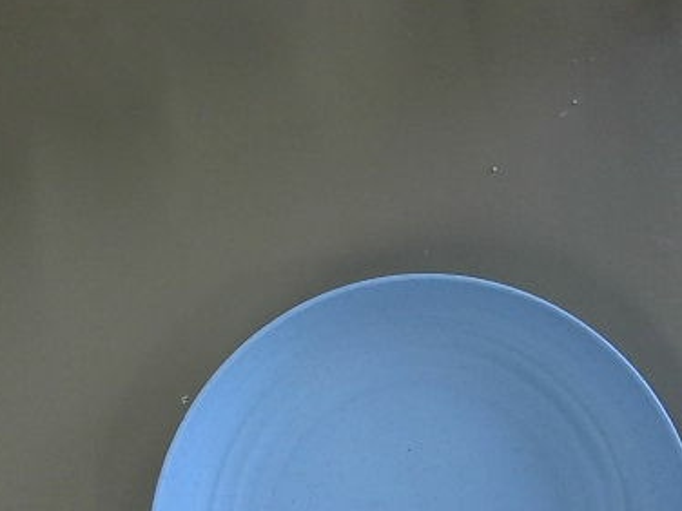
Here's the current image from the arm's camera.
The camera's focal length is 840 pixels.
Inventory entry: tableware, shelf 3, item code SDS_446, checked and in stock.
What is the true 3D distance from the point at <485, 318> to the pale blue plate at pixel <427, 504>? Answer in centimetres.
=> Close to 8.5 cm.
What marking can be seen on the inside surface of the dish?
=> It has faint curved rings that follow the line of its edge.
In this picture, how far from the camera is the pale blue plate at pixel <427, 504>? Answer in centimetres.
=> I'd say 36.1 cm.
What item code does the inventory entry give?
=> The item code in the entry is SDS_446.
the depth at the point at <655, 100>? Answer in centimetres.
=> That's 39.3 cm.
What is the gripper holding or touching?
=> No gripper is visible.
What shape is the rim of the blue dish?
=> The rim is rounded, like part of a circle.
